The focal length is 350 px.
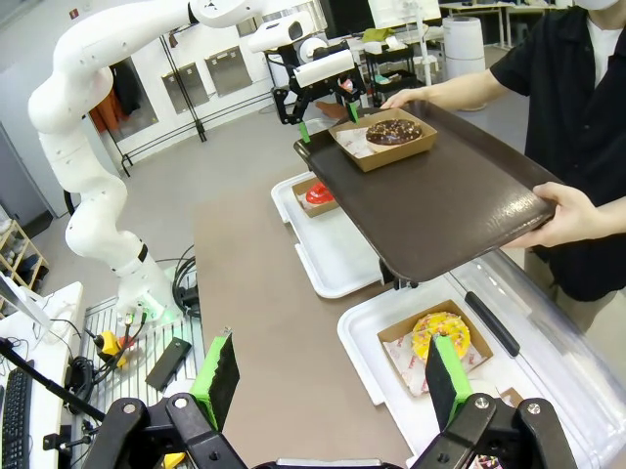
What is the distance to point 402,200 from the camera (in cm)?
46.3

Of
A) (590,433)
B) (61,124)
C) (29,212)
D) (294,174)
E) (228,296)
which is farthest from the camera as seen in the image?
(29,212)

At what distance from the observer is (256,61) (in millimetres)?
3678

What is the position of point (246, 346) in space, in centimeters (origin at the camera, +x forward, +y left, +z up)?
(64.2, 12.6, -19.6)

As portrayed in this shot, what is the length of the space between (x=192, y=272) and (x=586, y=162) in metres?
1.024

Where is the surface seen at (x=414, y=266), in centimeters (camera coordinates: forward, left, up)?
(37.9, -10.9, -2.7)

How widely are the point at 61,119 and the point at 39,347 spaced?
0.770m

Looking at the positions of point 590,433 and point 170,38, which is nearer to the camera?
point 590,433

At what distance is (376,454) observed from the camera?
0.441m

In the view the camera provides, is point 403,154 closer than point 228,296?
Yes

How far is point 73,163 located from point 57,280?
236.1 cm

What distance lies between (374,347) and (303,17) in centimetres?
51.4

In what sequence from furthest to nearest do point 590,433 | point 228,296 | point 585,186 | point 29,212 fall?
point 29,212
point 228,296
point 585,186
point 590,433

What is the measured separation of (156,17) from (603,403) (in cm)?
91.2

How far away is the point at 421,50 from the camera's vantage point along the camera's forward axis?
2677mm

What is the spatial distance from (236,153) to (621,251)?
9.994ft

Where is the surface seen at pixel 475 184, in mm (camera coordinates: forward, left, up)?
(450, -220, 78)

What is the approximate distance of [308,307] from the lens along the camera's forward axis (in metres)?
0.675

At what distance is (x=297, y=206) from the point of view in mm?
912

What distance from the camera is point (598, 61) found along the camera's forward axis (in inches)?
13.68

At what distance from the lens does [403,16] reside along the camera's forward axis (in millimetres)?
2510

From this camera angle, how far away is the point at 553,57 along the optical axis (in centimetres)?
43.3

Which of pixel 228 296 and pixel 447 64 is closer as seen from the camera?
pixel 228 296
